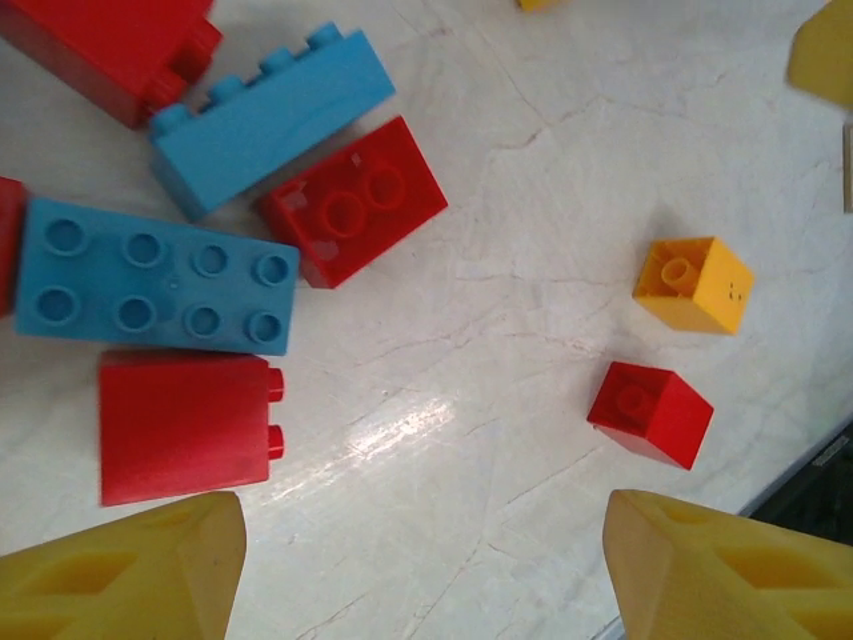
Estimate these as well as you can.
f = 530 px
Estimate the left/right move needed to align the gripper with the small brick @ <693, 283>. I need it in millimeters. 123 mm right
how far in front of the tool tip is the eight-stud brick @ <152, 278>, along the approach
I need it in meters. around 0.054 m
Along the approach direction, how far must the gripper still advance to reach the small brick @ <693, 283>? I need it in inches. around 5.9 in
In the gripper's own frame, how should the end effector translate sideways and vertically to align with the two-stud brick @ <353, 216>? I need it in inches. 0.8 in left, then 1.3 in up
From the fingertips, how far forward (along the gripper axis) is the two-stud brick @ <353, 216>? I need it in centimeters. around 8.5 cm
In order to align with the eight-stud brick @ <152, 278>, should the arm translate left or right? left
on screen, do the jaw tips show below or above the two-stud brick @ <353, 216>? below
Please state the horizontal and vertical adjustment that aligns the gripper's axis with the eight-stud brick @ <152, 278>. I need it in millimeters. 67 mm left, then 25 mm up
